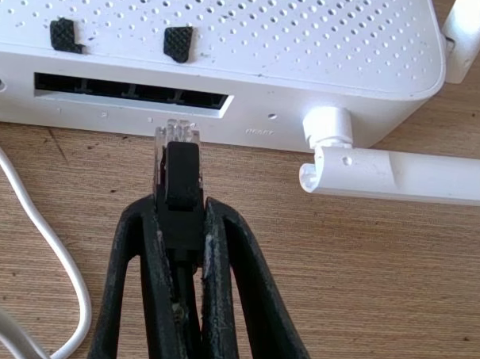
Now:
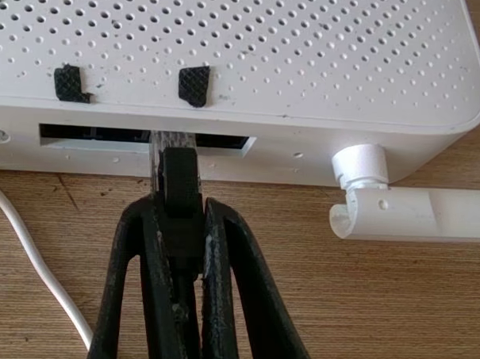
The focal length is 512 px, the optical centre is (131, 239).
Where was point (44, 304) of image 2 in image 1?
[31, 243]
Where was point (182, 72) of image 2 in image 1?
[168, 31]
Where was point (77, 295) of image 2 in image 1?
[63, 237]
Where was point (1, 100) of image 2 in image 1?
[0, 46]
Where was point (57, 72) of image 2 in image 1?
[53, 24]
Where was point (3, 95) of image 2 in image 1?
[2, 42]
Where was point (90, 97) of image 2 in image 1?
[82, 48]
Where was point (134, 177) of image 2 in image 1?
[120, 134]
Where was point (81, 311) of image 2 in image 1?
[68, 251]
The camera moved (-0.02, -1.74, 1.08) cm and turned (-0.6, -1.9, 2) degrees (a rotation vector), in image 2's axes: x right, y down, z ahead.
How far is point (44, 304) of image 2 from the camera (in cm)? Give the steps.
Match in image 1: (31, 243)
Lens distortion: small
Without the rotation = (31, 243) rotated by (0.6, 1.9, -2) degrees = (49, 241)
Disparity in y = 241 - 304 = -63 px
Pixels from centre = 241 - 239 = 2 px
Depth = (focal length * move down - pixels from centre * move ahead) / disparity = (512 * (-1.74) - 2 * 1.08) / (-63) = (-890.88 - 2.16) / (-63) = -893.04 / (-63) = 14.2 cm
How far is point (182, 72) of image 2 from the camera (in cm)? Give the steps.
Match in image 1: (168, 31)
Lens distortion: small
Without the rotation = (168, 31) rotated by (0.6, 1.9, -2) degrees = (178, 23)
Disparity in y = 23 - 72 = -49 px
Pixels from centre = 23 - 239 = -216 px
Depth = (focal length * move down - pixels from centre * move ahead) / disparity = (512 * (-1.74) - (-216) * 1.08) / (-49) = (-890.88 - (-233.28)) / (-49) = -657.6 / (-49) = 13.4 cm
